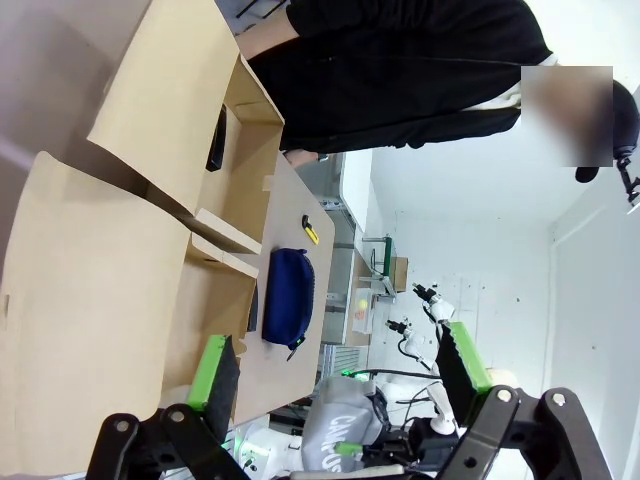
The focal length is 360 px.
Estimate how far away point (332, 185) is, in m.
1.521
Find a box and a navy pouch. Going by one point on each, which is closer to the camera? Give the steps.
Box: at (183, 67), depth ≈ 31.7 cm
Navy pouch: at (292, 277), depth ≈ 82.5 cm
Compare the depths: 31.7 < 82.5
Answer: box
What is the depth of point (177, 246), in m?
0.360
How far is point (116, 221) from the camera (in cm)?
27.9
